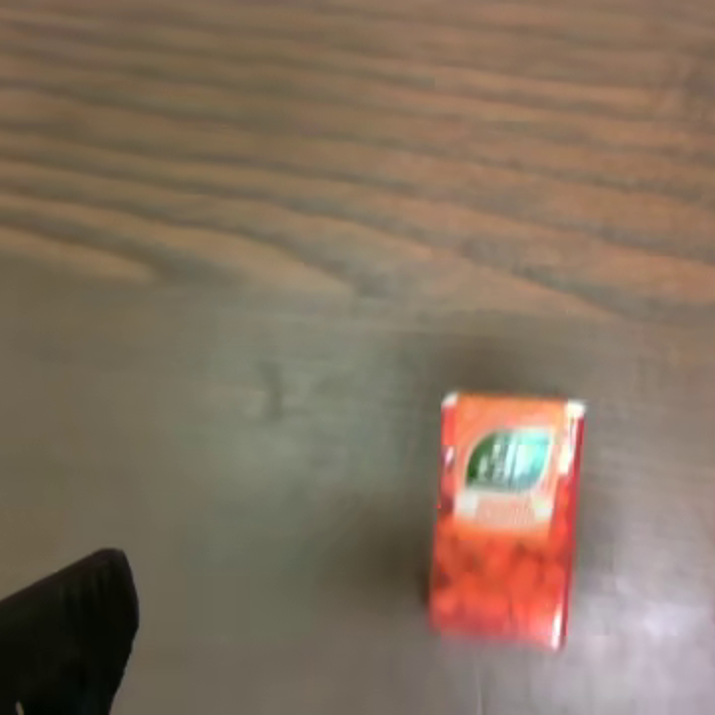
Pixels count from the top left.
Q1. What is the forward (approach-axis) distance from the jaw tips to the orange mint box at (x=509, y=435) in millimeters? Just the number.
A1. 72

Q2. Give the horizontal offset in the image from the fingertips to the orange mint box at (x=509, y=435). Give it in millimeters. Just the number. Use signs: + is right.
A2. +17

